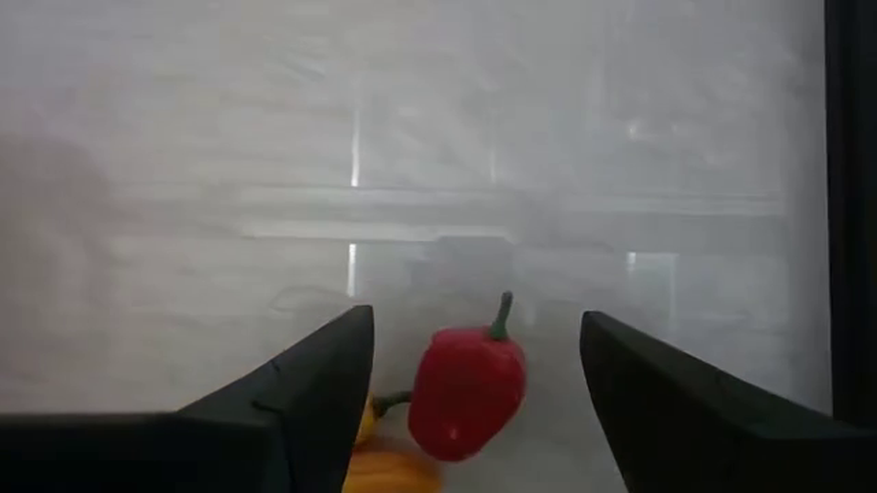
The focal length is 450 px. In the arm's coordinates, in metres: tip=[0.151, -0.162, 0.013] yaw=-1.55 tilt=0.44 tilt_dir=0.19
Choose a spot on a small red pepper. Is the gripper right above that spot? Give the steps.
Small red pepper: pixel (470, 382)
Spot straight below the gripper: (482, 316)
Offset right in the image ≈ -0.003 m
Offset up in the image ≈ -0.017 m
Image right, in the arm's axes = (cos(yaw), sin(yaw)) = (cos(-1.55), sin(-1.55)) = (0.021, -1.000)
Image up, in the arm's axes = (-sin(yaw), cos(yaw)) = (1.000, 0.021)
Move = offset right × image right + offset up × image up = -0.003 × (0.021, -1.000) + (-0.017) × (1.000, 0.021) = (-0.017, 0.003) m
New position = tip + move = (0.151, -0.162) + (-0.017, 0.003) = (0.134, -0.159) m
Distance to move = √((-0.017)² + 0.003²) = 0.017 m
Lined up (within 0.02 m)? 0.017 < 0.02, so yes
